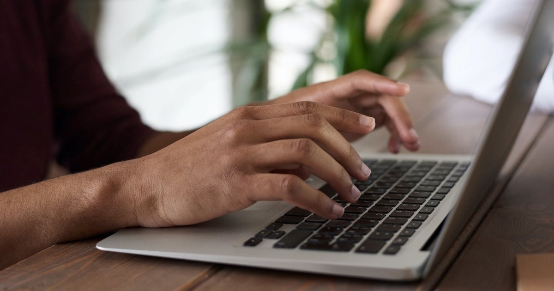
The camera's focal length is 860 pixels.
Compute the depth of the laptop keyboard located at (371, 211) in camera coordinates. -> about 0.683 meters
